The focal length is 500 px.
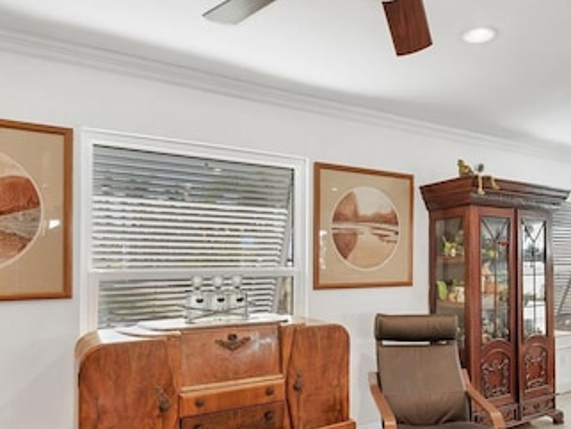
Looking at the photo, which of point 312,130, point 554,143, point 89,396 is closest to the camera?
point 89,396

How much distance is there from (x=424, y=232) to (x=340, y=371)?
1.57 m

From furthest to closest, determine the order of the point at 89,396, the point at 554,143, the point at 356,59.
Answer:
the point at 554,143 → the point at 356,59 → the point at 89,396

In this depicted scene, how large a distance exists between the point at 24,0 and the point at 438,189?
2.78m

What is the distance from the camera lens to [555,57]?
263 cm

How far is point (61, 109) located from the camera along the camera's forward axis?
296cm

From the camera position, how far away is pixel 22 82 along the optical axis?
2886 millimetres

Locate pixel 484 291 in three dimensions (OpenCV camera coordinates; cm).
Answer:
(160, 61, 374)

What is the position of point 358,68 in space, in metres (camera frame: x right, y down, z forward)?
(0.45, -0.85, 2.98)

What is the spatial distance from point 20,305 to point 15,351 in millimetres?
234

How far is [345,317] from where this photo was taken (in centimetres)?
362

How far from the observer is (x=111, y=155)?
312 centimetres

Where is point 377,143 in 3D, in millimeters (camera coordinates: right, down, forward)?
(738, -546, 3851)

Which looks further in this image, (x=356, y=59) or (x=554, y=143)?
(x=554, y=143)

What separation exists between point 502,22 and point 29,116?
2.43 metres

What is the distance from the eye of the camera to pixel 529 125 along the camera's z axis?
395 cm

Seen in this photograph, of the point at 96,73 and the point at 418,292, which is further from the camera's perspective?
the point at 418,292

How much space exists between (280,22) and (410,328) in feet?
6.75

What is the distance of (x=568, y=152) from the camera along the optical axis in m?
4.77

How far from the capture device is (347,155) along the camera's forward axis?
3723 millimetres

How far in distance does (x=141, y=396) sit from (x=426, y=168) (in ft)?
8.94

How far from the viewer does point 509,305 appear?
3781 millimetres

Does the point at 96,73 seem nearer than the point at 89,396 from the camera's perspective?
No
